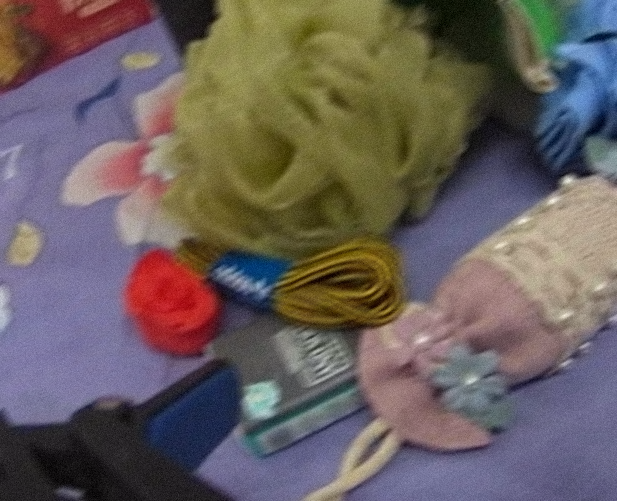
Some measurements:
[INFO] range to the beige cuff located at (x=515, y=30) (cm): 20.6
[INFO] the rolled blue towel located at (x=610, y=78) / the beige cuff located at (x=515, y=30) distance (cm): 4.6
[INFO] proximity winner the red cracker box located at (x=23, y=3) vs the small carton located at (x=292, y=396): small carton
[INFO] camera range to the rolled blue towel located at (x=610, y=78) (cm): 21.2
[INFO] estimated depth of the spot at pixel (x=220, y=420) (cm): 12.9
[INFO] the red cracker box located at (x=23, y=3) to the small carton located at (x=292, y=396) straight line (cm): 46.1
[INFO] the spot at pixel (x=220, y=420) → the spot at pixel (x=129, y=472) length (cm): 5.2
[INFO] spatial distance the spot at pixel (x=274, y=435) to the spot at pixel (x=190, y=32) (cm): 19.1
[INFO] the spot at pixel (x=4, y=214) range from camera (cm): 36.9
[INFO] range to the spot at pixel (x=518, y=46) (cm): 20.9
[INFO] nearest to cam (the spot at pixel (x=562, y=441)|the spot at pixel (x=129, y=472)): spot at pixel (x=129, y=472)
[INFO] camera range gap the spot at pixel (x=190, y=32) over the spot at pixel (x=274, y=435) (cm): 8.3
